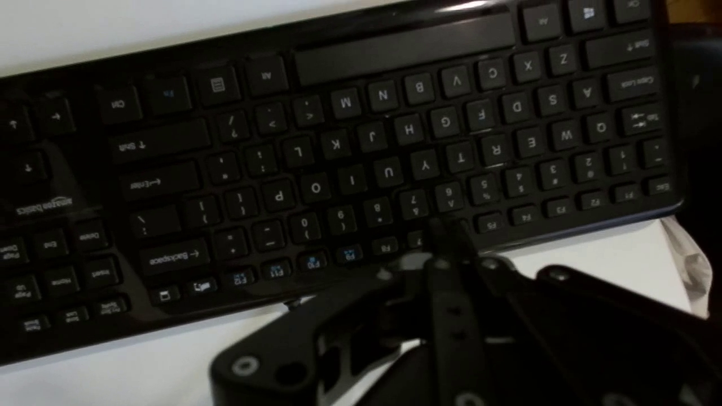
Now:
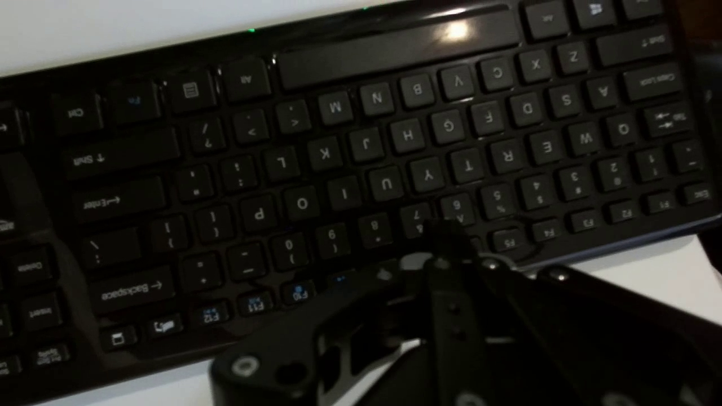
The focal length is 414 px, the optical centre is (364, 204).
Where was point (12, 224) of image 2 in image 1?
[70, 200]
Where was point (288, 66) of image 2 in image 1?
[304, 64]
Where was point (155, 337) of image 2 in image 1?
[195, 295]
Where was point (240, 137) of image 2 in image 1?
[262, 128]
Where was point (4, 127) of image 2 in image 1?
[57, 116]
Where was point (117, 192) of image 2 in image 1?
[157, 175]
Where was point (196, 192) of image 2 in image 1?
[225, 175]
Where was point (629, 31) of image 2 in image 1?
[617, 35]
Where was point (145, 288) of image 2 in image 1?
[185, 256]
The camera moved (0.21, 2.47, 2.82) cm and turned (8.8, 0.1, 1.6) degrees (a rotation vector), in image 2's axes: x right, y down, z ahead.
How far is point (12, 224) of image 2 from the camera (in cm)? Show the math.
Match in image 1: (70, 200)
Lens distortion: small
Without the rotation = (70, 200) rotated by (-8.8, -0.1, -1.6) degrees = (66, 272)
Parallax in x = 66 - 12 = 54 px
Pixels from centre = 66 - 364 = -298 px
Depth = (focal length * move right - pixels from centre * move ahead) / parallax = (414 * 0.21 - (-298) * 2.82) / 54 = (86.94 - (-840.36)) / 54 = 927.3 / 54 = 17.2 cm
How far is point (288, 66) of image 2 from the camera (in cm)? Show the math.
Match in image 1: (304, 64)
Lens distortion: small
Without the rotation = (304, 64) rotated by (-8.8, -0.1, -1.6) degrees = (303, 133)
Parallax in y = 133 - 66 = 67 px
Pixels from centre = 133 - 204 = -71 px
Depth = (focal length * move down - pixels from centre * move ahead) / parallax = (414 * 2.47 - (-71) * 2.82) / 67 = (1022.58 - (-200.22)) / 67 = 1222.8 / 67 = 18.3 cm
